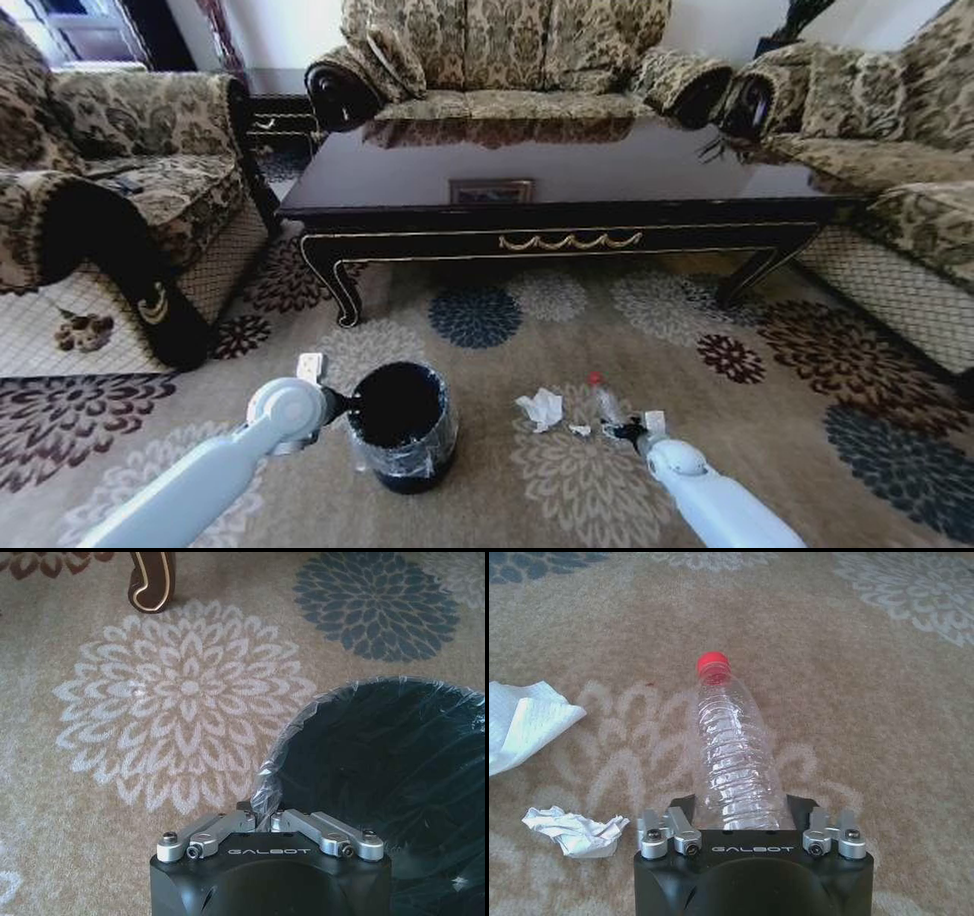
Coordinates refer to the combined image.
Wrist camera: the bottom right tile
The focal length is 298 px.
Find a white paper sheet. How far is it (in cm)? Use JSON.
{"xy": [524, 730], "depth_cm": 23.2}
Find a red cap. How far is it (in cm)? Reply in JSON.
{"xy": [712, 661], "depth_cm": 29.4}
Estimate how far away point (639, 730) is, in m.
0.273
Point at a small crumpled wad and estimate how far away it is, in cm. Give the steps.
Pixel: (573, 828)
Edges: (527, 826), (616, 839)
Apparent size = sqrt((616 - 527)^2 + (839 - 826)^2) = 90 px
True size: about 5.6 cm
Distance from the camera = focal length * true size / apparent size = 298 * 5.6 / 90 = 18.5 cm
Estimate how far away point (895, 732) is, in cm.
31.6
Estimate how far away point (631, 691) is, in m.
0.302
